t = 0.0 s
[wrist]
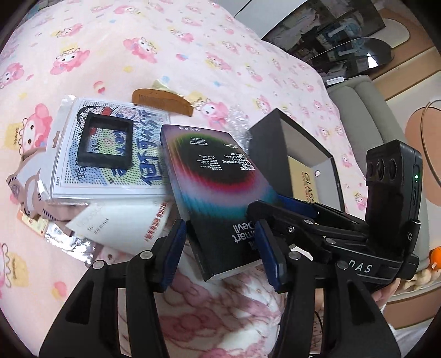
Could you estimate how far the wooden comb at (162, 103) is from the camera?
Depth: 26.8 cm.
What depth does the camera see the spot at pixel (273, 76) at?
I'd estimate 61.8 cm.
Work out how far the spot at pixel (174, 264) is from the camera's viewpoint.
8.1 cm or so.
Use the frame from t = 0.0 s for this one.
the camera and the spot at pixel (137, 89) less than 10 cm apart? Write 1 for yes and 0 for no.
0
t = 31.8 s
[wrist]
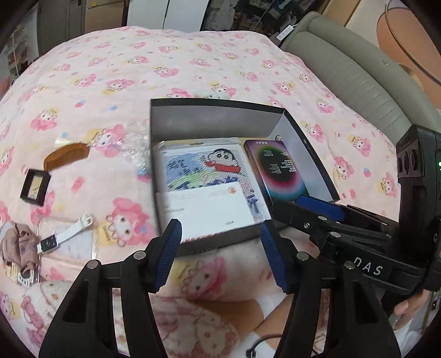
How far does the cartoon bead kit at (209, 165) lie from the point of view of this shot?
Somewhere near 29.0 cm.
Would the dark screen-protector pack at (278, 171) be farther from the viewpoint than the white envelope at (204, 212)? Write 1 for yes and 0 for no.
1
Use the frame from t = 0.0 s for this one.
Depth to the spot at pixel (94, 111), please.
18.3 cm from the camera.
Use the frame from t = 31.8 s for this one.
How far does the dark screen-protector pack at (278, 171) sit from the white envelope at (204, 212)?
Roughly 17.5 cm in a straight line.
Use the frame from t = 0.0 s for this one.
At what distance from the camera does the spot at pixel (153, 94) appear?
Roughly 25.8 cm.
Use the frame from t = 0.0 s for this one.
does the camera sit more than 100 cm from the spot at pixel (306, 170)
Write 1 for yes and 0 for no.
0
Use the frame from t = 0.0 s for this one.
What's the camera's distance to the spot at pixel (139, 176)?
Somewhere near 19.5 cm.
